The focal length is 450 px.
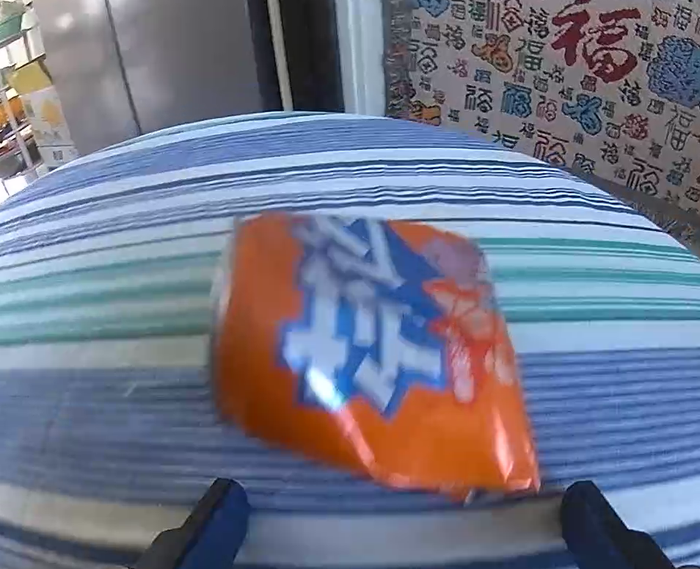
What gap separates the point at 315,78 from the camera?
695 millimetres

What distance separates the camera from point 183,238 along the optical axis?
22.2cm

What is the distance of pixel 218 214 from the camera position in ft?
0.773

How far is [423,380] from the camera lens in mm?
98

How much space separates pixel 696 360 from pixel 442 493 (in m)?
0.120

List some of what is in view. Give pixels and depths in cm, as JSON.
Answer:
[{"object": "orange can", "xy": [373, 350], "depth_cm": 9.9}]

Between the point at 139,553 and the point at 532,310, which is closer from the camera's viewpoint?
the point at 139,553

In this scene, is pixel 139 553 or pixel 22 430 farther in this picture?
pixel 22 430

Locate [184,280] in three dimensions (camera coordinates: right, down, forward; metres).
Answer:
(-0.075, -0.004, 0.197)

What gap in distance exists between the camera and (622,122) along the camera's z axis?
534 millimetres

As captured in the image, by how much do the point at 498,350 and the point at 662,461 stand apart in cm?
7.7

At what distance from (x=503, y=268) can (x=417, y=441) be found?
113 millimetres

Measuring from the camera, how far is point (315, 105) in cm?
72.8

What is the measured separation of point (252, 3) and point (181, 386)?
731 mm

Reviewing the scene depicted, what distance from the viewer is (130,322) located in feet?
0.594

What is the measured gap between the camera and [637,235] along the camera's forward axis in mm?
202

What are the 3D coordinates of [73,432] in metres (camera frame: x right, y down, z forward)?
(-0.107, 0.050, 0.142)

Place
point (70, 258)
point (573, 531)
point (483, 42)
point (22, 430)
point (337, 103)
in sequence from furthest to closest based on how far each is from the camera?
point (337, 103) > point (483, 42) > point (70, 258) > point (22, 430) > point (573, 531)
